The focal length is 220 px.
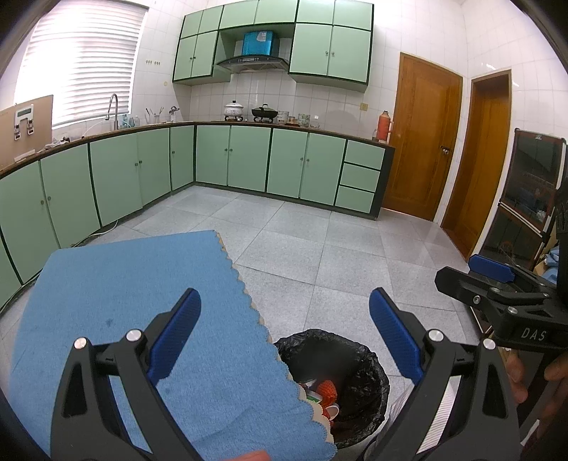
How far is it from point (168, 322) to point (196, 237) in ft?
1.583

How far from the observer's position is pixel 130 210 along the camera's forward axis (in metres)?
1.527

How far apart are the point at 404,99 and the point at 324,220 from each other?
171.0 centimetres

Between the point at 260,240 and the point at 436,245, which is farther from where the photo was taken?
the point at 436,245

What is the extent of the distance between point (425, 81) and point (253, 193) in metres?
2.465

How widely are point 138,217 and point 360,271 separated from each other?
182.6cm

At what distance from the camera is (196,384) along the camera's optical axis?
0.217m

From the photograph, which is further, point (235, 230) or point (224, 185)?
point (224, 185)

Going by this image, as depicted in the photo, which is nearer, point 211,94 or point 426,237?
point 426,237

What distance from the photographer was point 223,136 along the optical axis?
2.095 m

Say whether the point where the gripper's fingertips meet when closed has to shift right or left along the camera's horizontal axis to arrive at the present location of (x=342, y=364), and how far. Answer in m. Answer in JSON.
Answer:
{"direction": "right", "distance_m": 0.164}

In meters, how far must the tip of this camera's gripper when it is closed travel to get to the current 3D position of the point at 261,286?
1.032

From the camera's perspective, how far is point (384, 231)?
6.203 ft

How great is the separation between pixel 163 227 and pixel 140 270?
1.297 metres

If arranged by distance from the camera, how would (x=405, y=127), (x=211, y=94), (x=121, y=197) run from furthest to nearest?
(x=211, y=94)
(x=405, y=127)
(x=121, y=197)

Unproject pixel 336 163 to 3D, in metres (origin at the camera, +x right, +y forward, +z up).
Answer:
(0.468, 1.944, 0.645)

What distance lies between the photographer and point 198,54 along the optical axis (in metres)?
1.765

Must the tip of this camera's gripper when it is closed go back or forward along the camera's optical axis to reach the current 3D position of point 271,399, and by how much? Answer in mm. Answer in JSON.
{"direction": "forward", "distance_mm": 86}

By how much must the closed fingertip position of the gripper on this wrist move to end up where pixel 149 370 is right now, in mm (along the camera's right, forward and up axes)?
(-51, -73, -17)

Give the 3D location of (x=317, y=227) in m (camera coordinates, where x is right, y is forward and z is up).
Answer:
(0.258, 1.807, 0.040)

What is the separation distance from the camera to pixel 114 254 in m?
0.410

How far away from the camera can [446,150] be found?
1.962m

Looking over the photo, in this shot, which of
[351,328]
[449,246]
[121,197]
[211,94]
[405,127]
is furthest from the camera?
[211,94]

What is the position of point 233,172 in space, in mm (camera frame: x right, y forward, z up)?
(-565, 2249, 645)

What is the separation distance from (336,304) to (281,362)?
2.813ft

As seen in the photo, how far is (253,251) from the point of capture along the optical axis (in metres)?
1.390

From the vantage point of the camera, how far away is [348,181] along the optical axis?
1.985 m
